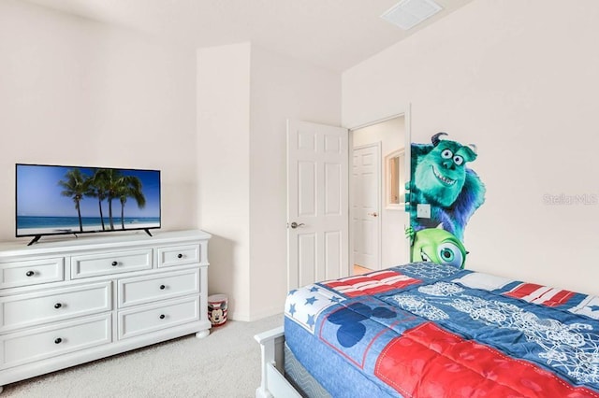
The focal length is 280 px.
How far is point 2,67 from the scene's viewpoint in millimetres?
2117

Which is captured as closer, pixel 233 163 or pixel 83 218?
pixel 83 218

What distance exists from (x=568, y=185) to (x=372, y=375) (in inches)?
69.4

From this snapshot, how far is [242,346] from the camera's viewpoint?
2.27 m

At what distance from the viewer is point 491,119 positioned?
6.81 ft

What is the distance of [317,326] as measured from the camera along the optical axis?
122cm

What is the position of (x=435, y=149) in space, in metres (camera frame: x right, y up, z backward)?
(1.20, 0.44, -2.45)

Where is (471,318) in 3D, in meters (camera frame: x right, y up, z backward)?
(0.72, -0.50, -1.17)

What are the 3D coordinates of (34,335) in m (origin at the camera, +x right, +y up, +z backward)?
(-1.74, -0.90, -1.83)

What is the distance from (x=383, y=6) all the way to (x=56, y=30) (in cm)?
267

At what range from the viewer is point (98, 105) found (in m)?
2.45

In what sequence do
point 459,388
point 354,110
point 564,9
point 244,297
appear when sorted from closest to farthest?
point 459,388, point 564,9, point 244,297, point 354,110

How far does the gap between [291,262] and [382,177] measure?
6.98ft

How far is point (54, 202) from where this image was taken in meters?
2.09

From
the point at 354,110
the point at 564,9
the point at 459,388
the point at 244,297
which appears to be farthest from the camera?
the point at 354,110

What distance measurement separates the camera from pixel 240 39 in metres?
2.71

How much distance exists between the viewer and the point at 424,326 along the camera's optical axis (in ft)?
3.51

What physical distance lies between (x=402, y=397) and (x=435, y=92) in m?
2.38

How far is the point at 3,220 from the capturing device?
2.13 meters

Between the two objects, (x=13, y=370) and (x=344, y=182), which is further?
(x=344, y=182)

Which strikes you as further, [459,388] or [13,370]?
[13,370]

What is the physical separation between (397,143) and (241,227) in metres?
2.65

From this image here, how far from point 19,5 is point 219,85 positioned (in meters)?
1.57
